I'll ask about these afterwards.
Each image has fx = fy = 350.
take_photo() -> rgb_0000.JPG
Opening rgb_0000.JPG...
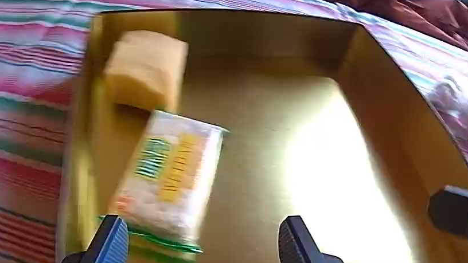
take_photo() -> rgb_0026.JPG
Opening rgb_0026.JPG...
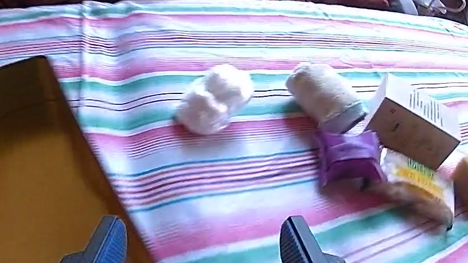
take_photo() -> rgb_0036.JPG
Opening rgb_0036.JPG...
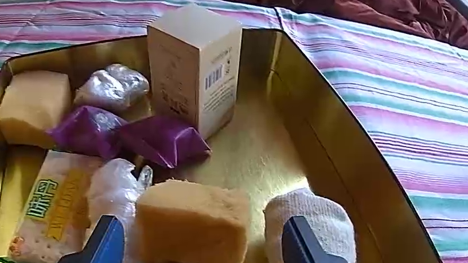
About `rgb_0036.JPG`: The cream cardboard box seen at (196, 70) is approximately seven centimetres in width.
